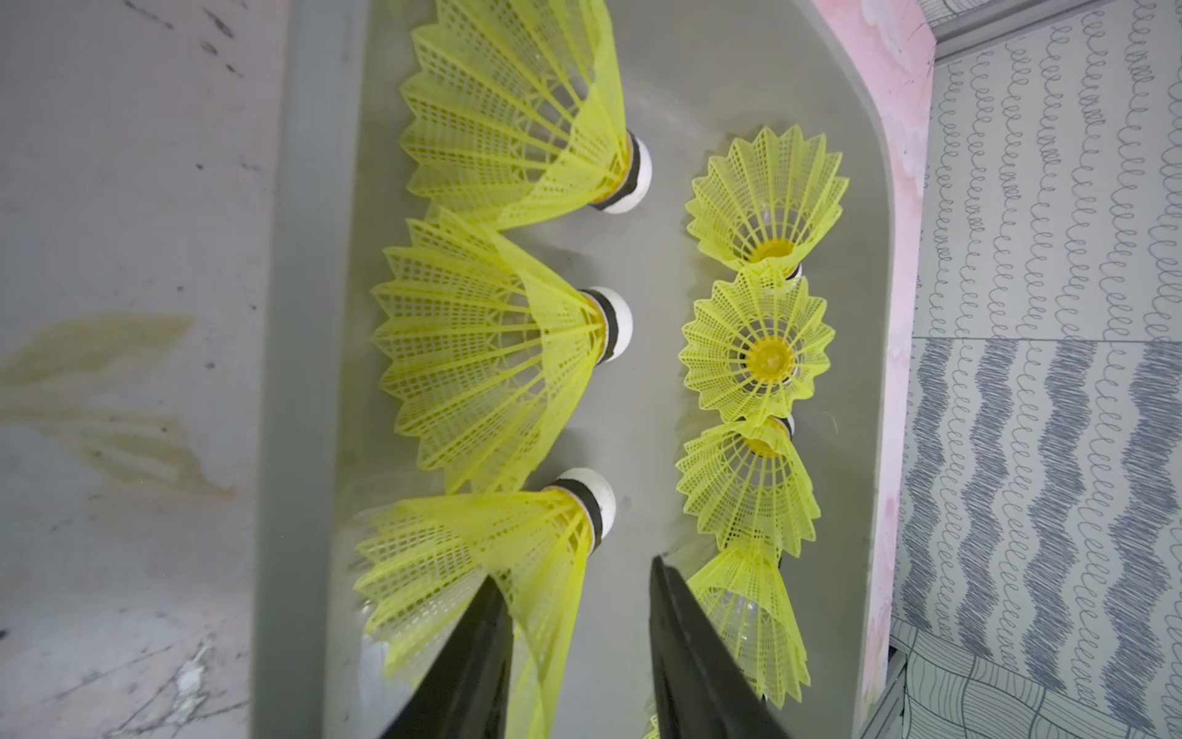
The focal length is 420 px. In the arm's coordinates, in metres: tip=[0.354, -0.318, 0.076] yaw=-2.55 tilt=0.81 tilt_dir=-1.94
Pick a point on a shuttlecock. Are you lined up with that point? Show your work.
Shuttlecock: pixel (757, 334)
Spot straight below the gripper: (564, 581)
Offset right in the image ≈ 0.156 m
Offset up in the image ≈ 0.058 m
Image right, in the arm's axes = (cos(yaw), sin(yaw)) = (cos(-2.55), sin(-2.55)) = (-0.830, -0.558)
Image up, in the arm's axes = (-sin(yaw), cos(yaw)) = (0.558, -0.830)
Move = offset right * image right + offset up * image up = 0.156 * (-0.830, -0.558) + 0.058 * (0.558, -0.830) = (-0.097, -0.135) m
New position = tip + move = (0.354, -0.318) + (-0.097, -0.135) = (0.257, -0.453) m
Distance to move = sqrt((-0.097)^2 + (-0.135)^2) = 0.166 m
Lined up (within 0.02 m)? 0.166 >= 0.02, so no
